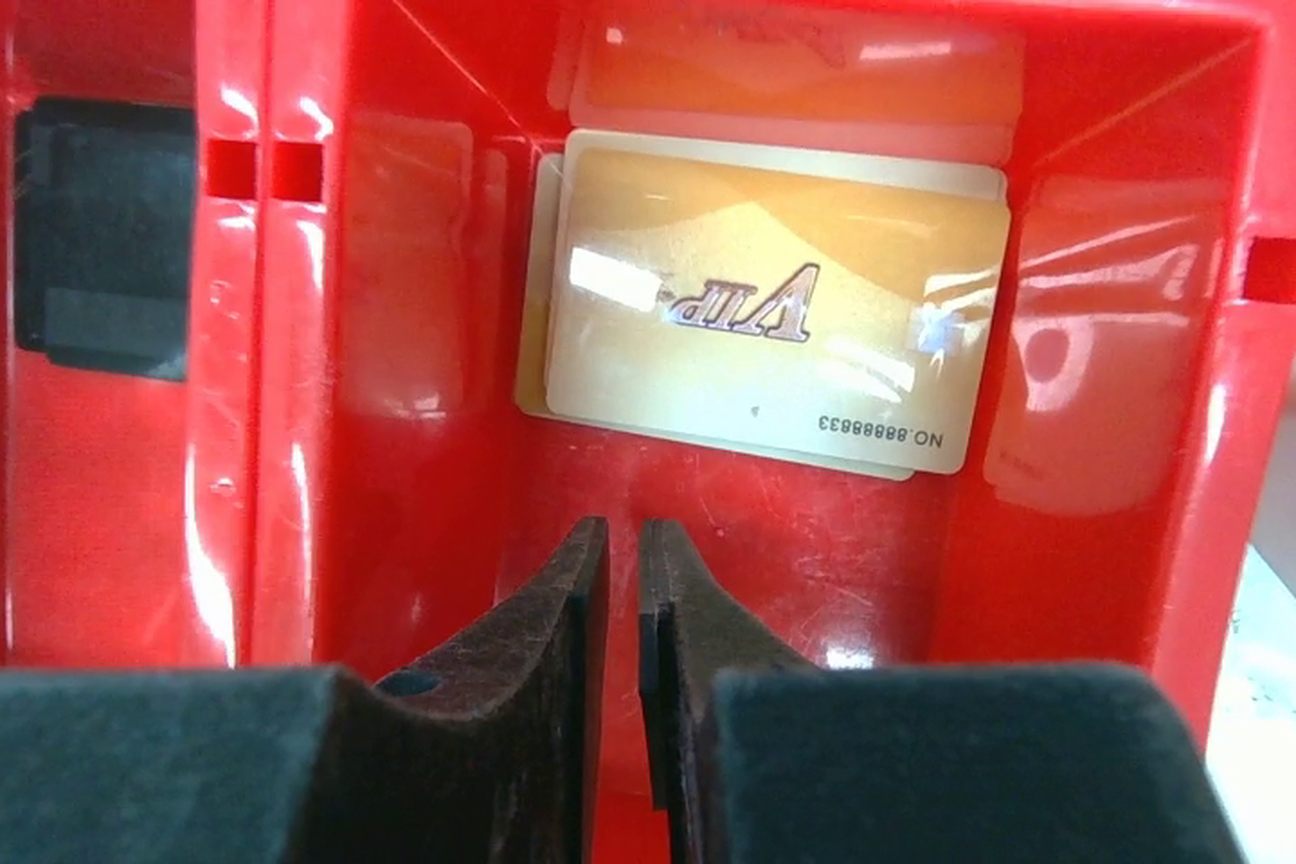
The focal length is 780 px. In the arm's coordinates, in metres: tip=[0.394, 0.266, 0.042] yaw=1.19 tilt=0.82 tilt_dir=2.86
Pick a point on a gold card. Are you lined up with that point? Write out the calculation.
Gold card: pixel (776, 296)
Spot straight below the gripper: (641, 513)
Gap right in the picture ≈ 0.028 m
Gap up in the picture ≈ 0.045 m
Picture right, in the arm's axes = (cos(yaw), sin(yaw)) = (cos(1.19), sin(1.19)) = (0.372, 0.928)
Picture up, in the arm's axes = (-sin(yaw), cos(yaw)) = (-0.928, 0.372)
Move = gap right * picture right + gap up * picture up = 0.028 * (0.372, 0.928) + 0.045 * (-0.928, 0.372) = (-0.031, 0.043) m
Goal = tip + move = (0.394, 0.266) + (-0.031, 0.043) = (0.363, 0.309) m
Length of the move = sqrt((-0.031)^2 + 0.043^2) = 0.053 m
Lined up (within 0.02 m)? 0.053 >= 0.02, so no
